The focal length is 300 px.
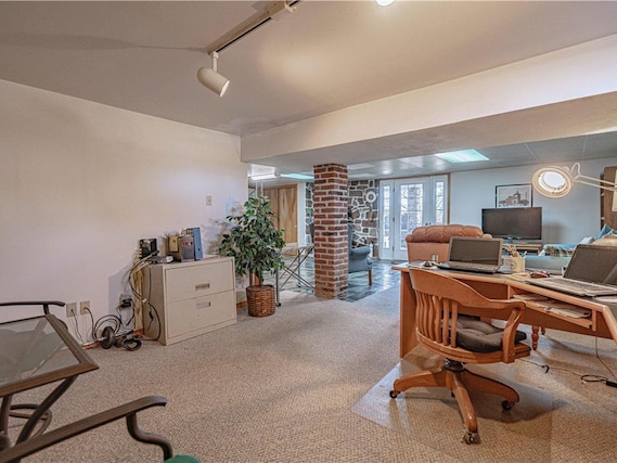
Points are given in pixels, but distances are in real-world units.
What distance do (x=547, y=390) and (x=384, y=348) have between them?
110 centimetres

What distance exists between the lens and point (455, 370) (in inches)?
70.7

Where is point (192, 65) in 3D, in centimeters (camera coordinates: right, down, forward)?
(-81, -116, 214)

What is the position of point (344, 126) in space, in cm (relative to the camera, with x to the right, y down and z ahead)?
(35, -103, 299)

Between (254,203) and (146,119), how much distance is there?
1402mm

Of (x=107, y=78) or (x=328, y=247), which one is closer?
(x=107, y=78)

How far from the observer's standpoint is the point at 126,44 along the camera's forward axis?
1869mm

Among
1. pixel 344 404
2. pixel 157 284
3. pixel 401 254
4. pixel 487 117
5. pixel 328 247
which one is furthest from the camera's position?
pixel 401 254

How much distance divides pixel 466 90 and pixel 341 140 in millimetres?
1151

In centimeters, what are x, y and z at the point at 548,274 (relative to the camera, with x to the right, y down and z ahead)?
(147, 27, 185)

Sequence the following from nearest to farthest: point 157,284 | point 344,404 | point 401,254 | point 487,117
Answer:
point 344,404
point 487,117
point 157,284
point 401,254

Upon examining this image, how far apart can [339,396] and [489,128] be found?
2.39m

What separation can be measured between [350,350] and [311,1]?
2.43 metres

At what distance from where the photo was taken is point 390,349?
102 inches

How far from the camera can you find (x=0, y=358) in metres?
1.07

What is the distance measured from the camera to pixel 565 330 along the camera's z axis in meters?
1.88

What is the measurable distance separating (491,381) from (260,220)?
2.68m

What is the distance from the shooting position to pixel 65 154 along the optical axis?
265 centimetres

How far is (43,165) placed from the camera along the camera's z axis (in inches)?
100

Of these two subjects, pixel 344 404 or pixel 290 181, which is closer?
pixel 344 404

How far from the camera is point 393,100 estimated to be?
2672 mm

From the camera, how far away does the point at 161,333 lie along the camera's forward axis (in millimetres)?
2841

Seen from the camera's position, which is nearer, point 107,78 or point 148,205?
point 107,78
